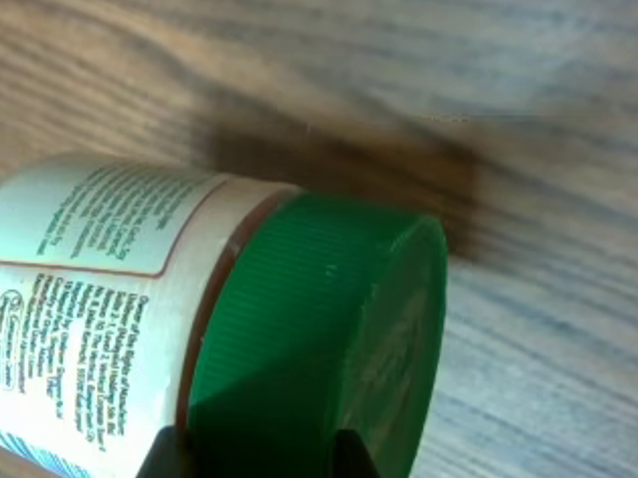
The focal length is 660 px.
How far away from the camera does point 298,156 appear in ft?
0.577

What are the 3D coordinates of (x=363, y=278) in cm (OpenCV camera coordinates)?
(0.6, 0.6, 9.3)

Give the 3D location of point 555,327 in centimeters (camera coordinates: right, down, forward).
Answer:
(5.7, 2.1, 16.4)

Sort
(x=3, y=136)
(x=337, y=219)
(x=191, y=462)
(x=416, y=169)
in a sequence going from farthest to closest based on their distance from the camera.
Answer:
(x=3, y=136) → (x=416, y=169) → (x=337, y=219) → (x=191, y=462)

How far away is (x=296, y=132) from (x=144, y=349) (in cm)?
9.1

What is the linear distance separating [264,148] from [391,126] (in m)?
0.037

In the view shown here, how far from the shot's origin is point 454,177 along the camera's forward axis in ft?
0.529

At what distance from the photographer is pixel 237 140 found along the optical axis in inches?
7.15

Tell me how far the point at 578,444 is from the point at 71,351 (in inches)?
5.15

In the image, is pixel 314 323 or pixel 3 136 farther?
pixel 3 136

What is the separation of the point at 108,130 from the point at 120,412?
12.3 cm

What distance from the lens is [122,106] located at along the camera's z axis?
0.634 feet

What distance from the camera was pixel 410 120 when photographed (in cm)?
16.1

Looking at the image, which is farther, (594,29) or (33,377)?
(594,29)

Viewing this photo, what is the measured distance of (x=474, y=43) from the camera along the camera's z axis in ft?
0.488

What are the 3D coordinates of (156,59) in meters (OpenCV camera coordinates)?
(-0.046, -0.051, 0.183)

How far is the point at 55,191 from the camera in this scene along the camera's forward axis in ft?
0.393

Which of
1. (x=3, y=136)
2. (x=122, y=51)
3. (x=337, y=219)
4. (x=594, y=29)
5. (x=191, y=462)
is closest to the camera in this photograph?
(x=191, y=462)

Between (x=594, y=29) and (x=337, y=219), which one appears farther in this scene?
(x=594, y=29)

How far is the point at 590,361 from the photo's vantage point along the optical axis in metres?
0.164

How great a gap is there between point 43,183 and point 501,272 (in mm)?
108

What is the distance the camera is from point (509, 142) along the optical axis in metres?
0.153

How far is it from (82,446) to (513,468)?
124mm
